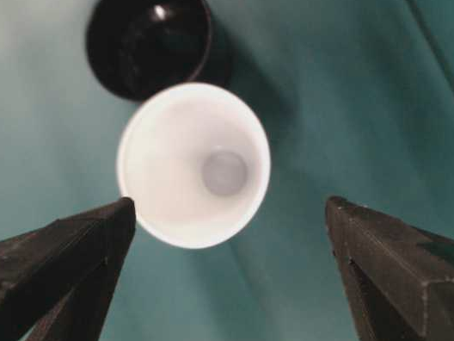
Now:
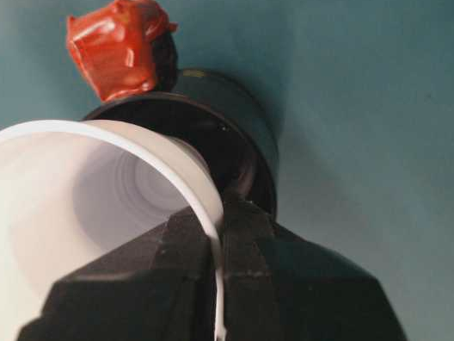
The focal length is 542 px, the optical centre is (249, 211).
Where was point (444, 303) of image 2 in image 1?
[361, 179]
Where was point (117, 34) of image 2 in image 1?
out of view
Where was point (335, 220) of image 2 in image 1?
[273, 112]
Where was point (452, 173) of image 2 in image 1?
[353, 72]
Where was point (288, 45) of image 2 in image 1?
out of view
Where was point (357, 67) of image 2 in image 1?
[282, 5]
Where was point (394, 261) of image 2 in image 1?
[318, 143]
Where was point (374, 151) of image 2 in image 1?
[297, 60]
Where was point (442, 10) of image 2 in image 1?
out of view
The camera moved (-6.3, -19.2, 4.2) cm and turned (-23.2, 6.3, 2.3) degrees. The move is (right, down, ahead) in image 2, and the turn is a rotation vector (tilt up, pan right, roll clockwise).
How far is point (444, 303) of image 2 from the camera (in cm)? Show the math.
Same point in image 1: (361, 179)
Lens distortion: small
Corrected for the turn = (361, 179) rotated by (23.2, -6.3, -2.3) degrees = (302, -61)
Shift in y = -61 − 303 = -364 px
Pixels from centre = -61 − 211 = -272 px
Depth = (focal length × move down − pixels from centre × move ahead) / shift = (542 × (-19.2) − (-272) × 4.2) / (-364) = (-10406.4 − (-1142.4)) / (-364) = -9264 / (-364) = 25.5 cm
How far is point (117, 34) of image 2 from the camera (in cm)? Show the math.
Same point in image 1: out of view, so can't triangulate
Estimated depth ≈ 15.0 cm
